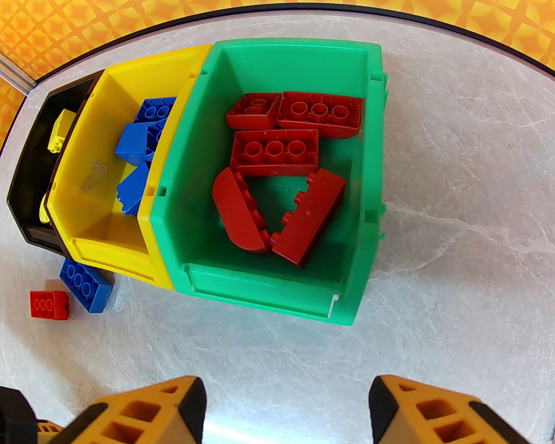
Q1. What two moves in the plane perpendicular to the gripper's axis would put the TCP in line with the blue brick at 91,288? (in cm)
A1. Left 17.3 cm, down 5.7 cm

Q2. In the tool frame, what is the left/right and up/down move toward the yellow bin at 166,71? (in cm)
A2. Left 9.7 cm, up 11.7 cm

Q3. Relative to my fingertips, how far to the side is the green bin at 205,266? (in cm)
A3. Left 4.8 cm

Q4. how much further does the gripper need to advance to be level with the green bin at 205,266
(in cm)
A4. 9.2 cm

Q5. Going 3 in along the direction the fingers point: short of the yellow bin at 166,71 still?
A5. Yes

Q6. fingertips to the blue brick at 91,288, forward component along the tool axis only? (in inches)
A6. 4.6 in

